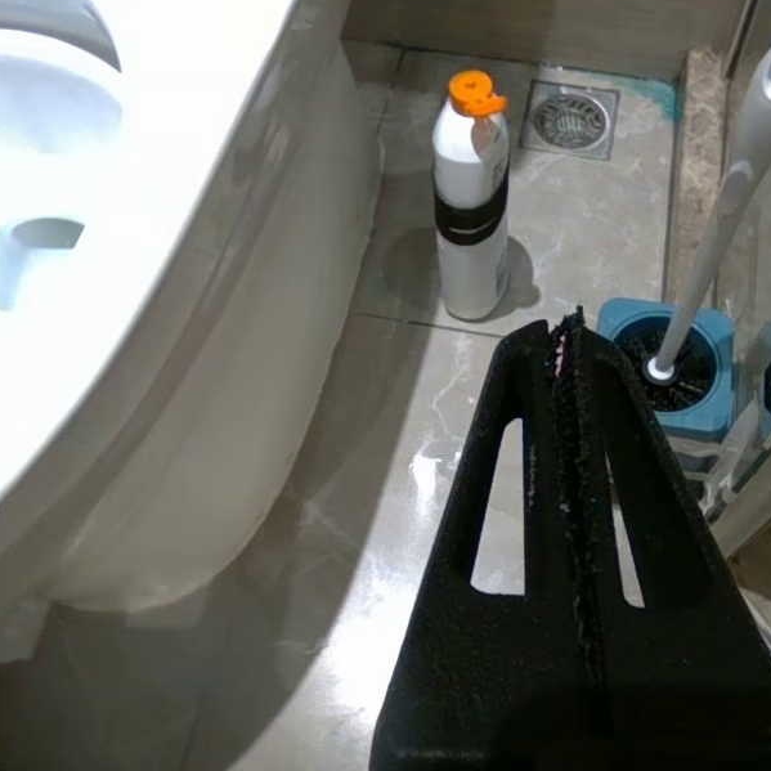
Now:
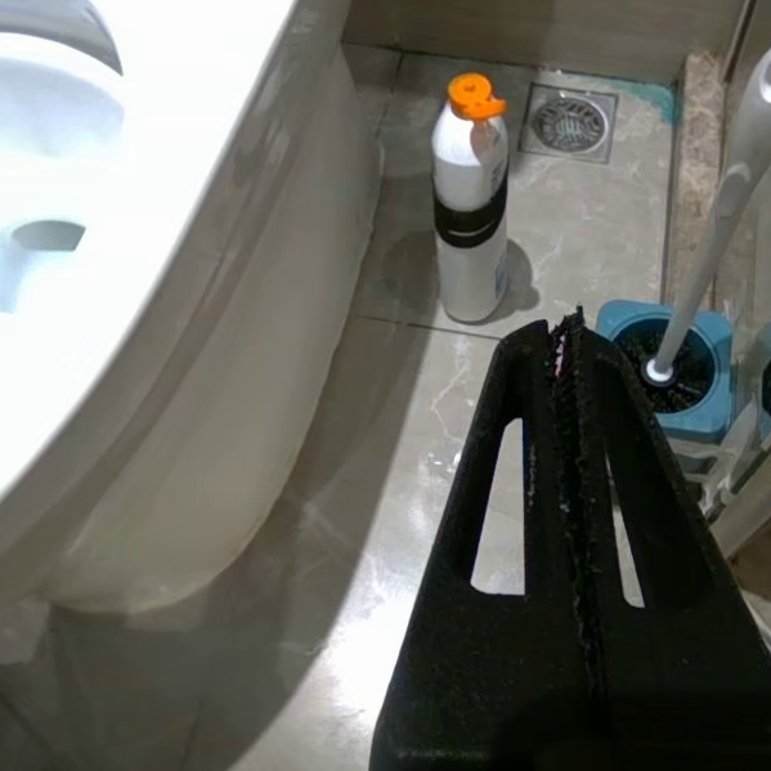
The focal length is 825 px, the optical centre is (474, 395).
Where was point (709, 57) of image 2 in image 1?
[711, 53]
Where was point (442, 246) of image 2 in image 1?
[442, 243]
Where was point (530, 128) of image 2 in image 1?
[531, 124]
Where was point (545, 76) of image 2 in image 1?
[546, 73]
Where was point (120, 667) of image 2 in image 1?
[120, 665]
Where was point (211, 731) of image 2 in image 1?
[212, 730]
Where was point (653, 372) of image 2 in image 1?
[654, 370]
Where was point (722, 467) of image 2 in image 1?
[724, 466]
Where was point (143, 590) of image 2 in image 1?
[143, 588]
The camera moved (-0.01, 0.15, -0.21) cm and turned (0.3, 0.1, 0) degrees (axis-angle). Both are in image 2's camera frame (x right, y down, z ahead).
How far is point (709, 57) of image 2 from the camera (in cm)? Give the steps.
Same point in image 1: (711, 53)
Lens distortion: small
Without the rotation = (711, 53) rotated by (-0.3, -0.1, 0) degrees = (709, 58)
Disparity in y = 58 - 57 = 1 px, too small to triangulate
Estimated depth ≈ 86.4 cm
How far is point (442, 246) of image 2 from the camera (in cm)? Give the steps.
Same point in image 1: (442, 243)
Lens distortion: small
Without the rotation = (442, 243) rotated by (-0.3, -0.1, 0) degrees = (441, 247)
Disparity in x = 441 - 442 = -1 px, too small to triangulate
Estimated depth ≈ 69.7 cm
